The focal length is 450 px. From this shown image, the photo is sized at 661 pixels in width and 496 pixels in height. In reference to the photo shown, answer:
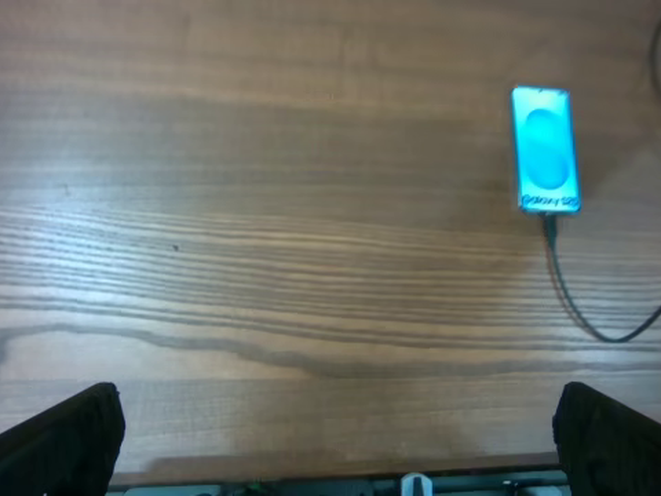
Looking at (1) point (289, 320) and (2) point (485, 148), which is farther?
(2) point (485, 148)

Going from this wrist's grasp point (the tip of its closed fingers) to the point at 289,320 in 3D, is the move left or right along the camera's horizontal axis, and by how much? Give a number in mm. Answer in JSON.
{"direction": "left", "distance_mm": 39}

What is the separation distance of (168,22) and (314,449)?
1.466 feet

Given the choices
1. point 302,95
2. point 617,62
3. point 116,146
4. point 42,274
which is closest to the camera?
point 42,274

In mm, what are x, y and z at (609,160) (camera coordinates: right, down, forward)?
(315, -99, 492)

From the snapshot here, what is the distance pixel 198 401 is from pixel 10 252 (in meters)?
0.213

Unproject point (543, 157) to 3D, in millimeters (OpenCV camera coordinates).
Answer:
(232, -98, 478)

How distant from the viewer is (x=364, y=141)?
462mm

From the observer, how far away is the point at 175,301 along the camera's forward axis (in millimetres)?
408

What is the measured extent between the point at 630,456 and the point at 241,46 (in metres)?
0.489

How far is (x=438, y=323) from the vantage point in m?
0.431

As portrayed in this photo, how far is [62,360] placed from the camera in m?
0.386

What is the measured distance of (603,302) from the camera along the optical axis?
45.5 centimetres

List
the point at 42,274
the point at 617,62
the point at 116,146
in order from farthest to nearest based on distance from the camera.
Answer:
1. the point at 617,62
2. the point at 116,146
3. the point at 42,274

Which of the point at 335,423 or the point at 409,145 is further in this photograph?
the point at 409,145

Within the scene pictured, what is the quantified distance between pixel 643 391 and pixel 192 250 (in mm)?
470

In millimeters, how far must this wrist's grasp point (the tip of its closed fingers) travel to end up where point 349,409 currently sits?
330

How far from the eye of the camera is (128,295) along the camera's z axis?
1.325ft

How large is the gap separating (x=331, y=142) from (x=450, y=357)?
0.244m

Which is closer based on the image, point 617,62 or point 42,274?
point 42,274

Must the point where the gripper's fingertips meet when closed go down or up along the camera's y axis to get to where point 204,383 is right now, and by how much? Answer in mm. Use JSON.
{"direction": "down", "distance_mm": 86}

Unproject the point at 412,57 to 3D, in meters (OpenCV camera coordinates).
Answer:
(0.091, -0.211, 0.491)

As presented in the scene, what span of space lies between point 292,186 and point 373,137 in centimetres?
10.1

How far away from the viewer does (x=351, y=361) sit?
41.4cm

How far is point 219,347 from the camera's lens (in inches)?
15.89

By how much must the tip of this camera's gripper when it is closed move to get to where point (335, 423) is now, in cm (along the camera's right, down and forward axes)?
(0.3, 12.4, 30.6)

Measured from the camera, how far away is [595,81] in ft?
1.682
